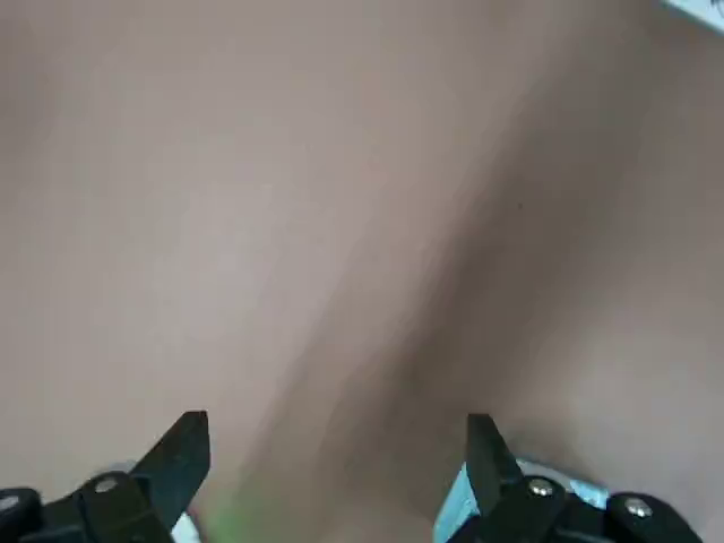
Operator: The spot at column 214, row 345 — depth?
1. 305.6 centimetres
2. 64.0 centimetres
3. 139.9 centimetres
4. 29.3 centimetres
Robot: 2
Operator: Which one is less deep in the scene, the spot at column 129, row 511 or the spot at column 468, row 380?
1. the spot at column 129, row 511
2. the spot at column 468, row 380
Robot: 1
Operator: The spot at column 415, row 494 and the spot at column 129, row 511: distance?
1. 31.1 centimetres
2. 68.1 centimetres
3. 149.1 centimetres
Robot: 2
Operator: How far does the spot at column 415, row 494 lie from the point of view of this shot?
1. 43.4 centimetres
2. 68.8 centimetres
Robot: 2
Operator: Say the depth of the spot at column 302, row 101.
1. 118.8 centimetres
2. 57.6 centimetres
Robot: 2
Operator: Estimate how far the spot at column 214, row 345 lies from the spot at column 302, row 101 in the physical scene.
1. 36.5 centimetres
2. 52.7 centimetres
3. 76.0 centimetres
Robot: 1
